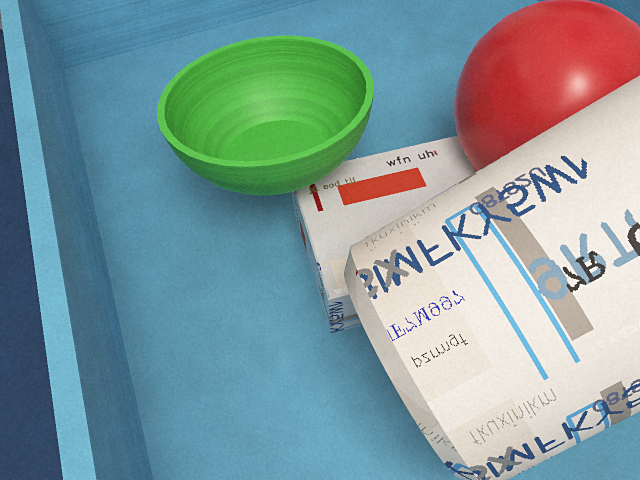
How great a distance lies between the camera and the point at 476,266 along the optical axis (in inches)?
6.50

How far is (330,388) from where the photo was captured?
25.0 cm

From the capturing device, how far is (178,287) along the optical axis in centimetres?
28.1

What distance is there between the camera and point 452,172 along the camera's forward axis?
0.274 meters

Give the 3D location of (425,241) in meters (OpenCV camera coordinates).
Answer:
(0.029, 0.000, 0.176)

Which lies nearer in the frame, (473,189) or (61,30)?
(473,189)

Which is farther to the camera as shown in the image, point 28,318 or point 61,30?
point 61,30

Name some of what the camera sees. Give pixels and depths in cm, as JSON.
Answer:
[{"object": "bowl", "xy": [267, 113], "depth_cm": 29.8}]

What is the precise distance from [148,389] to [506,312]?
0.508 feet

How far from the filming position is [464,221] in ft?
0.572

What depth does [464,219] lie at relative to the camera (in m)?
0.175

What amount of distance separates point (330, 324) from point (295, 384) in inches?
1.09

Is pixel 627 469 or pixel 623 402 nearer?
pixel 623 402

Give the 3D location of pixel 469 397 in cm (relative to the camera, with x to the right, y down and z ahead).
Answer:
(3.8, 4.0, 16.1)

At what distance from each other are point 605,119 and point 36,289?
0.244m

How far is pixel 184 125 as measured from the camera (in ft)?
0.900

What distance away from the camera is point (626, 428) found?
0.771 feet

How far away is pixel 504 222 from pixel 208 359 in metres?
0.143
